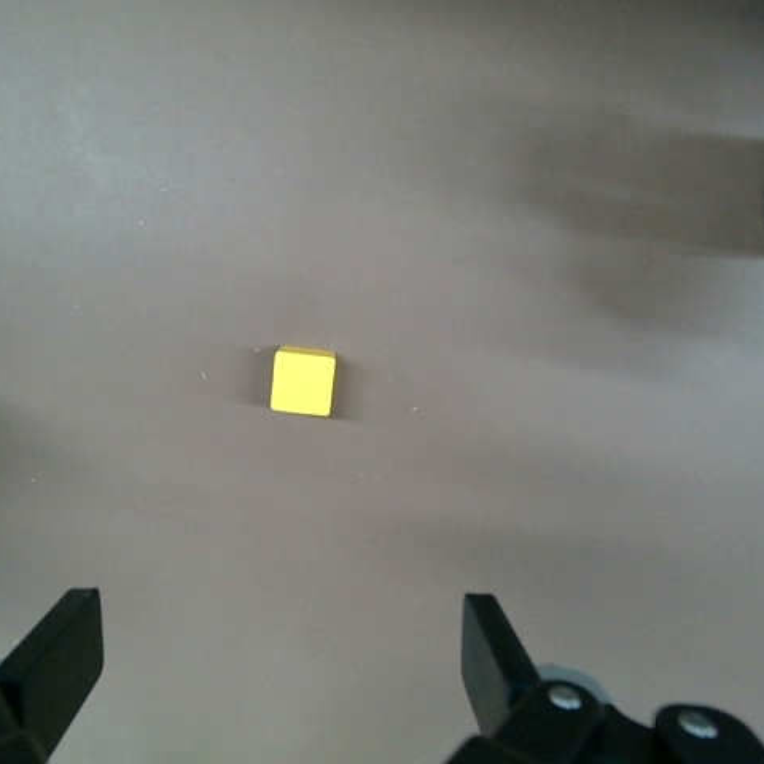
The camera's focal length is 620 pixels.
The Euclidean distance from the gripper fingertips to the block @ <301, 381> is 35.2 centimeters.
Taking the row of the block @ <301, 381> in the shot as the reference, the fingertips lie below it.
